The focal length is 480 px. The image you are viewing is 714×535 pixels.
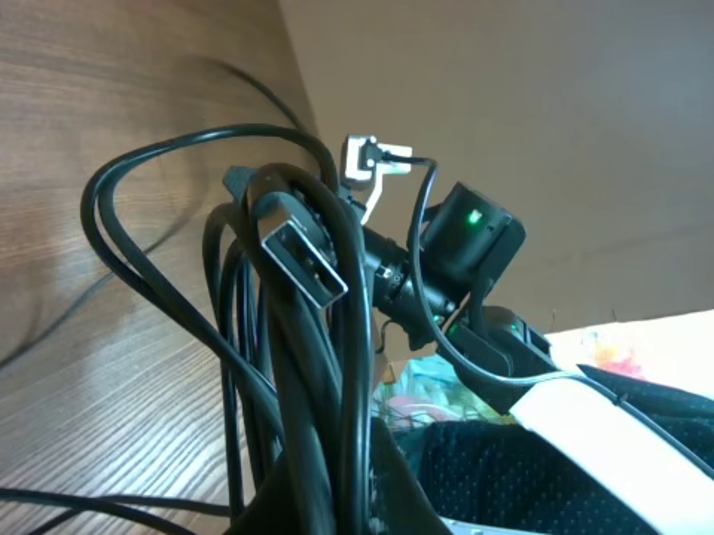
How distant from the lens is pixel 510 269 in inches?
35.52

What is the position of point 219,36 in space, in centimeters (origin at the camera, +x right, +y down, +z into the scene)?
(-18.9, -31.7, 65.4)

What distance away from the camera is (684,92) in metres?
0.756

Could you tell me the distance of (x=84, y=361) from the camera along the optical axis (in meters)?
0.368

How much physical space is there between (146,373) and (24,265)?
137 mm

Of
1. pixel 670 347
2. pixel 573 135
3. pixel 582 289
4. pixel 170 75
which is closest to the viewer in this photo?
pixel 170 75

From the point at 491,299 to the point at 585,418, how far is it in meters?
0.567

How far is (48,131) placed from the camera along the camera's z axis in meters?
0.382

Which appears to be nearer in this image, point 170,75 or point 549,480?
point 170,75

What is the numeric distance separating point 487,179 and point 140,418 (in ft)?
2.253

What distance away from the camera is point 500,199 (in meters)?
0.872

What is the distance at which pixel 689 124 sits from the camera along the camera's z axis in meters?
0.766

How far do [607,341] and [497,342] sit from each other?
2.327 metres

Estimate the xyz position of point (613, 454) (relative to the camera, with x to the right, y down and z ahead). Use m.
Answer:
(0.194, 0.141, 0.365)

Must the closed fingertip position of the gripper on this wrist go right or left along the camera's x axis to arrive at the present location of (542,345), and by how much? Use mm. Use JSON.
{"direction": "right", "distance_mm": 152}

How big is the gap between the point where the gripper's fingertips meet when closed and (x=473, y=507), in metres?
0.980

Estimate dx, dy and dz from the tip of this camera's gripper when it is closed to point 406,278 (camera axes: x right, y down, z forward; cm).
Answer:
(4.2, -2.5, 29.0)

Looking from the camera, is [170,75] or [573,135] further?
[573,135]

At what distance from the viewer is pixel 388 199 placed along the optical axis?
91.7 centimetres

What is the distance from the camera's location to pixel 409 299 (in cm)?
38.5

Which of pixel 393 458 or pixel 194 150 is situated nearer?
pixel 393 458

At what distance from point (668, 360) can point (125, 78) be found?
262.6 cm

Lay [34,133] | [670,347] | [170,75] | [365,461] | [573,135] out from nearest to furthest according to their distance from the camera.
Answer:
[365,461] → [34,133] → [170,75] → [573,135] → [670,347]

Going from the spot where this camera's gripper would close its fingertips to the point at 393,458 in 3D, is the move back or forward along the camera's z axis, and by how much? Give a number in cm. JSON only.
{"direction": "back", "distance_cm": 2.2}

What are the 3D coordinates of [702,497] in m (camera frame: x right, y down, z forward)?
(0.252, 0.168, 0.353)

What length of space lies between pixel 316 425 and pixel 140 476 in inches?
15.37

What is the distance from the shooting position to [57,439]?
0.336 meters
